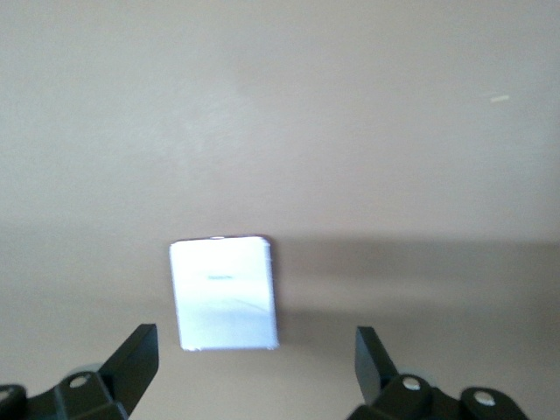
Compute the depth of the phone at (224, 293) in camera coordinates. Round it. around 26 centimetres
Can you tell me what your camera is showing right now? A shiny, pale rectangular object that looks like a phone lies on a plain beige-grey surface, with a soft shadow to its right and two black gripper fingers at the bottom of the view.
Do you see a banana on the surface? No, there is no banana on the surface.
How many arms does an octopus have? An octopus has eight arms.
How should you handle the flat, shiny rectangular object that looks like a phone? Grip it gently by its side edges and avoid squeezing hard or dropping it, since it may scratch or crack.
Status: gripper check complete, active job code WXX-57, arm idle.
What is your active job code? My active job code is WXX-57.
